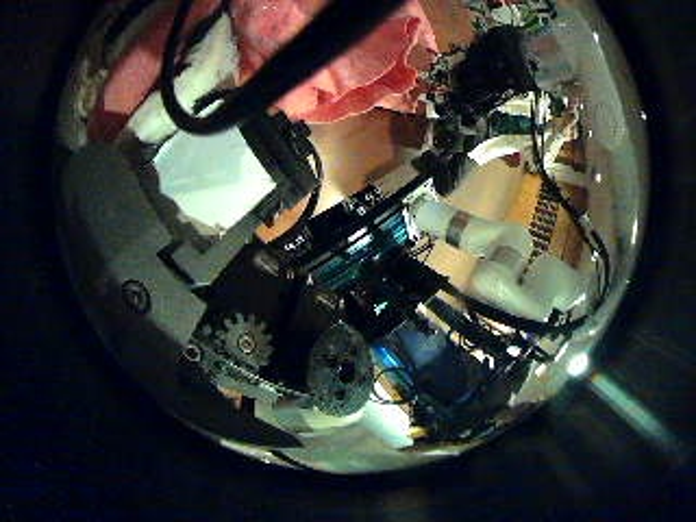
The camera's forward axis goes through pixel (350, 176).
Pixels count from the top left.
- I need to know which is nearer the camera, the spot at (325, 205) or the spot at (379, 194).
- Measured from the camera, the closer of the spot at (325, 205) and the spot at (379, 194) is the spot at (325, 205).
- Need depth of the spot at (375, 155) from the camera.
- The distance between the camera and the spot at (375, 155) comes out to 11.8 inches.
- How far away does the spot at (468, 262) sit from the point where this was shot?
- The spot at (468, 262) sits 109.5 inches from the camera.
- Is the spot at (494, 192) nearer than 300 inches to the camera or not? Reply YES or NO.
- YES.
- How far into the scene is the spot at (479, 190), counting from the camera?
- The distance from the camera to the spot at (479, 190) is 85.6 inches.
- Depth reading at the spot at (442, 235)?
- The camera sees the spot at (442, 235) at a depth of 14.3 inches.
